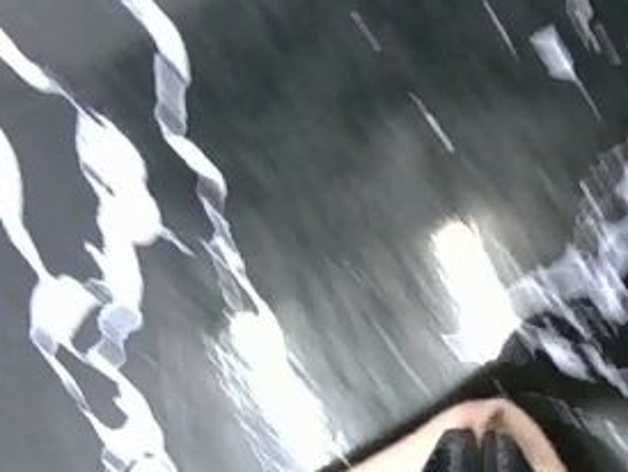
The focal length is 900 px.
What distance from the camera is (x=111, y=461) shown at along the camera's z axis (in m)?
0.202

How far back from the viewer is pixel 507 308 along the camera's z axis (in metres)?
0.147

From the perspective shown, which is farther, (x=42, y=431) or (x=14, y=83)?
(x=42, y=431)

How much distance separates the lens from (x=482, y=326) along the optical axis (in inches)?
5.92

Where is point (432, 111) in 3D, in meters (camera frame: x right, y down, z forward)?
(0.019, -0.020, 0.143)

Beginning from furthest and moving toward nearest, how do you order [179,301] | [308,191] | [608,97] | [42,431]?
1. [42,431]
2. [179,301]
3. [308,191]
4. [608,97]

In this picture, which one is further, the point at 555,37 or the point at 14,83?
the point at 14,83

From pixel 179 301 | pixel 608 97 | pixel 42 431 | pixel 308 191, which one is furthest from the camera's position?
pixel 42 431

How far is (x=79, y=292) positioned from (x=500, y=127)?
95 mm

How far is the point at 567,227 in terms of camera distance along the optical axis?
0.138 meters

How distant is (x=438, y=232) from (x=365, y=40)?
0.106 feet

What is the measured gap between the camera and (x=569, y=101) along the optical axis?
0.132 metres

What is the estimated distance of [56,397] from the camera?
203mm

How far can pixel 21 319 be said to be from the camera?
200mm

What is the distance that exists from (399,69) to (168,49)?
4.2 centimetres

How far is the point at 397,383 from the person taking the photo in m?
0.162

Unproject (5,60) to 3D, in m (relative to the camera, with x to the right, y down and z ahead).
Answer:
(-0.054, -0.031, 0.179)

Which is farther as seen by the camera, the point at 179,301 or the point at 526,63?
the point at 179,301

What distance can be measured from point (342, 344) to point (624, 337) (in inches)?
2.03

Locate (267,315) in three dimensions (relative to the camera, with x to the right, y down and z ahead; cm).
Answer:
(-0.8, 1.5, 17.0)

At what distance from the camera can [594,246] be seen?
137 millimetres

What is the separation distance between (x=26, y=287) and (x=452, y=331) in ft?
0.301

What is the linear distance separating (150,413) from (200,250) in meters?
0.041
